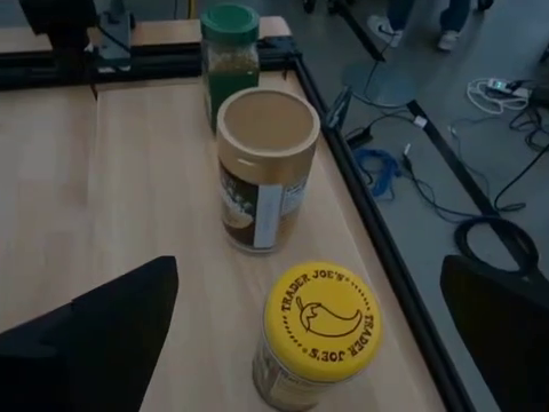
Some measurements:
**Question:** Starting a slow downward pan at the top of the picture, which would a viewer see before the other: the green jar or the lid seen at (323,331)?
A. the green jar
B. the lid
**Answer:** A

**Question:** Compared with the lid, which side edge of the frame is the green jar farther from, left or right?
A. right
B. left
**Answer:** A

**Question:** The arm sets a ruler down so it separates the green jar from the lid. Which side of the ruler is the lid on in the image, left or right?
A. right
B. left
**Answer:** A

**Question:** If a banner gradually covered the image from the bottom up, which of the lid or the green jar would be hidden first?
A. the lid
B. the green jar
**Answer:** A

